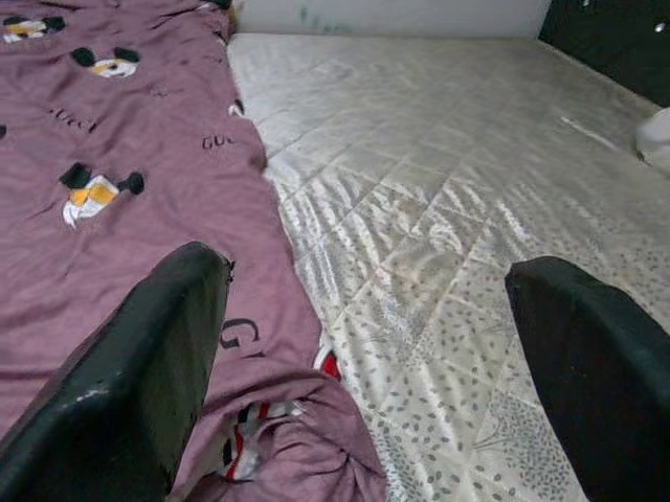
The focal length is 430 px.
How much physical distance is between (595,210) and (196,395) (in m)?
0.821

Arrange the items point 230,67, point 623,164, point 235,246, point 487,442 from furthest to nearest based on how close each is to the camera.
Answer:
point 230,67
point 623,164
point 235,246
point 487,442

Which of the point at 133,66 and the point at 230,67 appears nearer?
the point at 133,66

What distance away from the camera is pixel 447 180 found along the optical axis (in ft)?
2.489

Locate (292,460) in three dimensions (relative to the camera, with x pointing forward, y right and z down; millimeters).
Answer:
(349, -34, 174)

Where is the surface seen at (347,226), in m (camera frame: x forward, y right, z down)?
(0.638, 0.019, -0.032)

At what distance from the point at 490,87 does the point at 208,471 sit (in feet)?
3.598

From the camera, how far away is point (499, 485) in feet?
1.296

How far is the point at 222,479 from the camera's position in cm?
35.7

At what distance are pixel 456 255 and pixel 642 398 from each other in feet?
1.872

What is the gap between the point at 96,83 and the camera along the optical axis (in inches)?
32.68

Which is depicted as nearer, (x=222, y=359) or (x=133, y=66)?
(x=222, y=359)

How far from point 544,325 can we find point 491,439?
39.7 cm

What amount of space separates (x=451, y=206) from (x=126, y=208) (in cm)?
49.4

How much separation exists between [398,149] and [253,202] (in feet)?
1.103

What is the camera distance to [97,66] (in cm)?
87.7

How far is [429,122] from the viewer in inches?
36.16

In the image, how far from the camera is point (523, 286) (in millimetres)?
96

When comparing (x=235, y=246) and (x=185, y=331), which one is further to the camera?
(x=235, y=246)

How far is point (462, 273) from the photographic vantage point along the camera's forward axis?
1.935 feet

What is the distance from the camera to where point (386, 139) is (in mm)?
843

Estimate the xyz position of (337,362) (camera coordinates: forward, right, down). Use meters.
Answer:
(0.471, 0.004, 0.126)

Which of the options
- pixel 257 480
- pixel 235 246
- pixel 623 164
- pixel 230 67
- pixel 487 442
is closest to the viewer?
pixel 257 480
